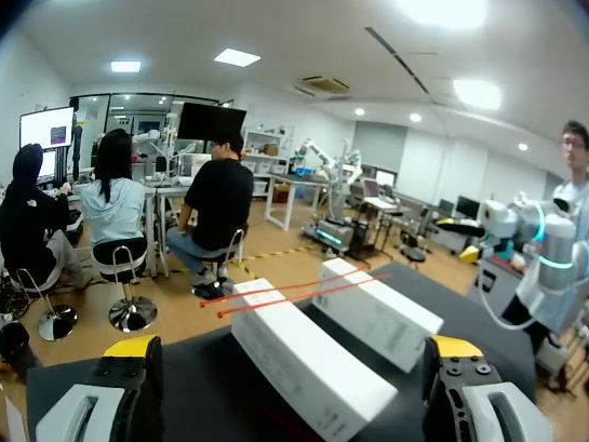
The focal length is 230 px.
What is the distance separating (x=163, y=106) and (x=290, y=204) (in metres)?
4.03

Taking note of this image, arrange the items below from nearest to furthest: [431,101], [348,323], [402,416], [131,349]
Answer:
[131,349] < [402,416] < [348,323] < [431,101]

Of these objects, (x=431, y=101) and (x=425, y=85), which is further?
(x=431, y=101)

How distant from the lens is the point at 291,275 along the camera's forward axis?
2163mm

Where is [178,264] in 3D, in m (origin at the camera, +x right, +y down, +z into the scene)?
(-1.100, 0.392, 1.953)

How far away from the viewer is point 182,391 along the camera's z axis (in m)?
0.23

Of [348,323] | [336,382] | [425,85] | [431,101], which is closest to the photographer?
[336,382]

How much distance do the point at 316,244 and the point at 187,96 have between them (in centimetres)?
451.5

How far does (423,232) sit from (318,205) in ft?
7.35

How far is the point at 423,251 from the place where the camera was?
3.53 meters

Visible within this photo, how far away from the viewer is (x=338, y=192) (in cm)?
303.7

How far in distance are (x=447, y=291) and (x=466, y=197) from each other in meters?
4.25

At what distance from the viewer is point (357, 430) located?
0.523 feet

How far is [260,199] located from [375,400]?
16.005 feet

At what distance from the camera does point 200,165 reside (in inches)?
78.45

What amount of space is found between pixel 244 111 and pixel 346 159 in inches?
76.72

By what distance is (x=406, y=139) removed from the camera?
483.0 centimetres

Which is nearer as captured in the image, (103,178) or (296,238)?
(103,178)

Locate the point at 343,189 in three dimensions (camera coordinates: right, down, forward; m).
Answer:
(0.662, -0.434, 3.073)

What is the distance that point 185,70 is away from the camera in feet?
10.84

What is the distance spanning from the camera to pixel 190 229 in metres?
1.51

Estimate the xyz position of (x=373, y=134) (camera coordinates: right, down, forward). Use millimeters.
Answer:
(2049, -2302, 5477)

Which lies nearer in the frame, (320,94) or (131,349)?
(131,349)
